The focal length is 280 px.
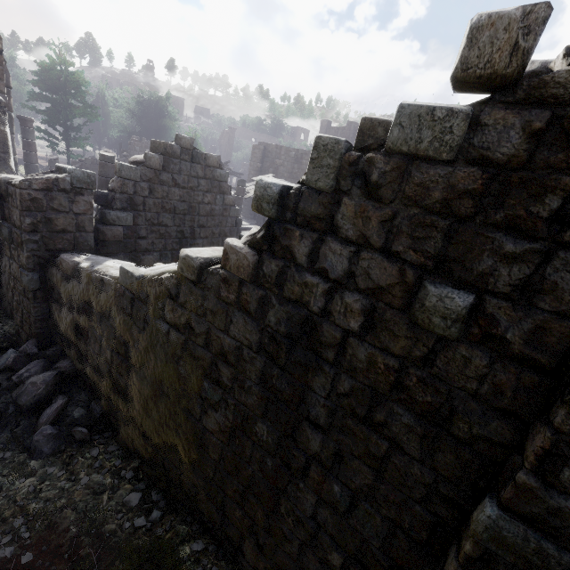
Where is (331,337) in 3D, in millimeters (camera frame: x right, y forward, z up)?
(474, 2891, -537)

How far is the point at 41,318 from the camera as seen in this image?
6738mm

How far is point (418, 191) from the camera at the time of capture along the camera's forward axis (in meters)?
2.23

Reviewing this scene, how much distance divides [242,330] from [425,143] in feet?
8.90

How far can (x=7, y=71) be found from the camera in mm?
8859

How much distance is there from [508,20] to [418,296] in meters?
1.83

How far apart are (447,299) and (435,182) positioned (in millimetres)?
898

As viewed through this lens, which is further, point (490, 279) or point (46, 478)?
point (46, 478)

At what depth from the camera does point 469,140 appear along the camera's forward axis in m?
2.00

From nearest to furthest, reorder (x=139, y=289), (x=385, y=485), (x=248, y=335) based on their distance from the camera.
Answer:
(x=385, y=485), (x=248, y=335), (x=139, y=289)

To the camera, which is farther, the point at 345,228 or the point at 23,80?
the point at 23,80

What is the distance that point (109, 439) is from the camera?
5816 millimetres

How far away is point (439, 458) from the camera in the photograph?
8.13 feet

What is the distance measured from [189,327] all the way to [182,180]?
21.2 feet

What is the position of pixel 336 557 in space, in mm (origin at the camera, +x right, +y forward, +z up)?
(601, 3346, -3205)

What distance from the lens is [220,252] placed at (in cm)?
427

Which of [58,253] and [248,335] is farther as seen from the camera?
[58,253]

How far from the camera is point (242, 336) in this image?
142 inches

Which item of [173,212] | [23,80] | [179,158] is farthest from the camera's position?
[23,80]

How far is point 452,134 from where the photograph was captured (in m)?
2.03

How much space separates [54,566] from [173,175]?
8.63 m

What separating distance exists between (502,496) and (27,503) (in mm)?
6513

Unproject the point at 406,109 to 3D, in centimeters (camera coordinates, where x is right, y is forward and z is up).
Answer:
(92, 216, 133)
